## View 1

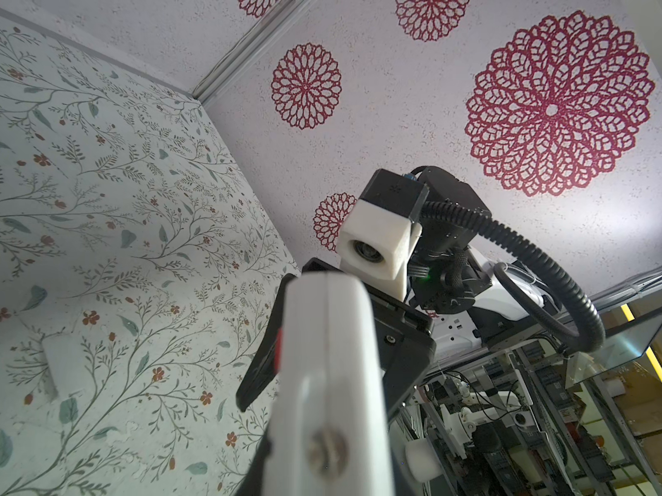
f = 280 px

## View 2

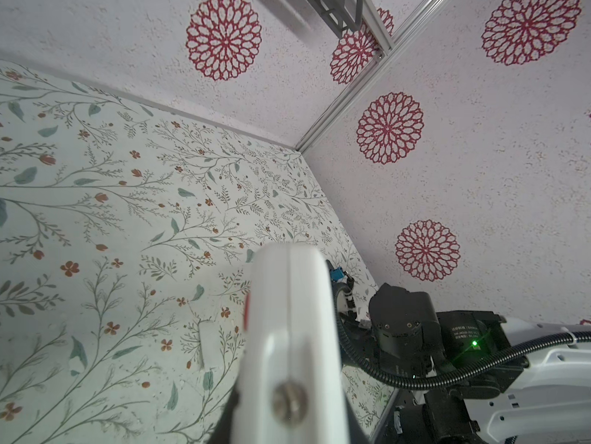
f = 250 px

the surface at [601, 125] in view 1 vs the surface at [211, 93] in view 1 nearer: the surface at [601, 125] in view 1
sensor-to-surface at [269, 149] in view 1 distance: 0.84 metres
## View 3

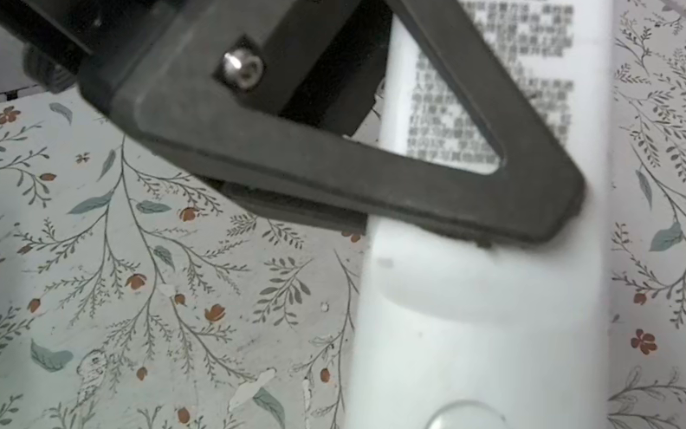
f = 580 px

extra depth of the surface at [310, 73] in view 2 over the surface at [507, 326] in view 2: 0.43 metres
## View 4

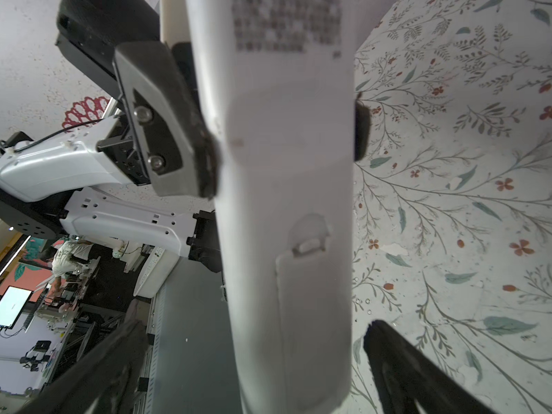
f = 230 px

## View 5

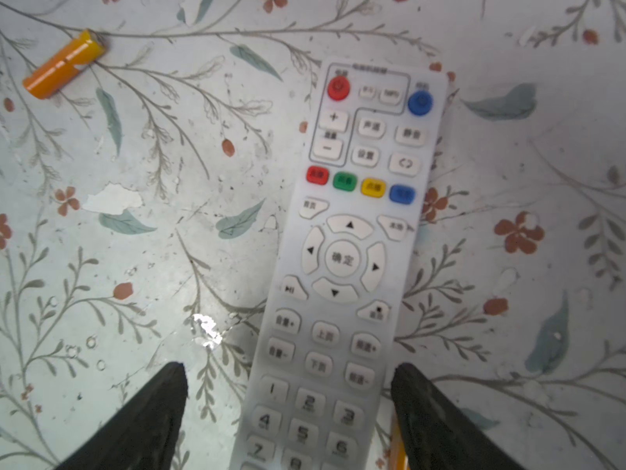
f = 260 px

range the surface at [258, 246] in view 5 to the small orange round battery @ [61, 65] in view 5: 0.13 metres
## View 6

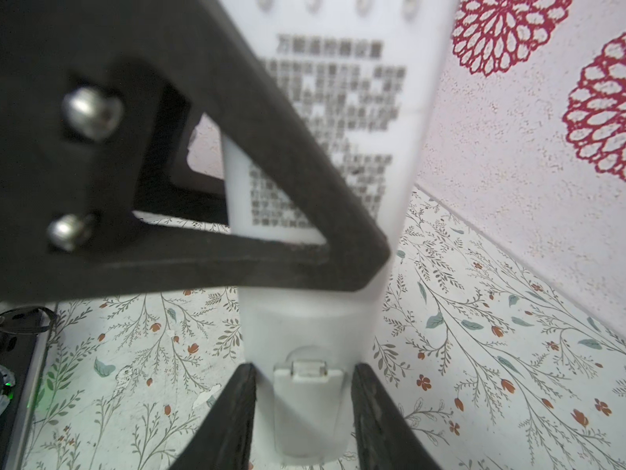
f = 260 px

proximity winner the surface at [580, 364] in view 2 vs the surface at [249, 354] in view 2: the surface at [249, 354] in view 2
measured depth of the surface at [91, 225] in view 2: 0.31 metres
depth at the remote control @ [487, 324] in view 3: 0.11 metres
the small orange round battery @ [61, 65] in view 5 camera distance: 0.12 metres
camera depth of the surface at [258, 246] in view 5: 0.12 metres
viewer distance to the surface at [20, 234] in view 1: 0.29 metres
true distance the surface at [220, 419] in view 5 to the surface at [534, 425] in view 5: 0.13 metres
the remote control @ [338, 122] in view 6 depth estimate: 0.06 metres
